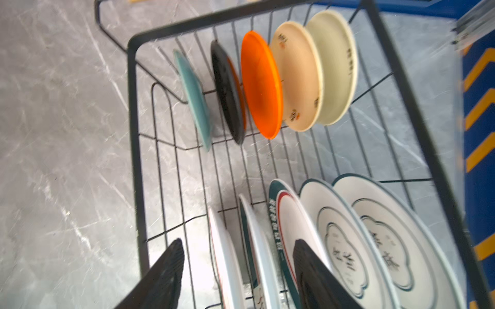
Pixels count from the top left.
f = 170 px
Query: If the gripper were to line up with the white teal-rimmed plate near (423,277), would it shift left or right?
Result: I'm going with right.
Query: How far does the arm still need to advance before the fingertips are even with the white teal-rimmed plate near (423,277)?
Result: 3.7 centimeters from the fingertips.
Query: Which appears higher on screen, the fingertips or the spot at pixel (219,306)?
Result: The fingertips are higher in the picture.
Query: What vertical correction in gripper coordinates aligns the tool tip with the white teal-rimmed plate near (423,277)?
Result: Move 9.6 centimeters down.
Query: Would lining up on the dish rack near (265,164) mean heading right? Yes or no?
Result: yes
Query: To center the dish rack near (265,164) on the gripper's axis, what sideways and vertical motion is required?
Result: The gripper should go 5.0 centimeters right and 8.7 centimeters down.
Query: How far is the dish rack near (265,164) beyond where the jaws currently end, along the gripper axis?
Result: 22.5 centimeters from the fingertips.
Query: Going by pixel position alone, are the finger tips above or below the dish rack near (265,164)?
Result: The finger tips appear below the dish rack near (265,164) in the image.
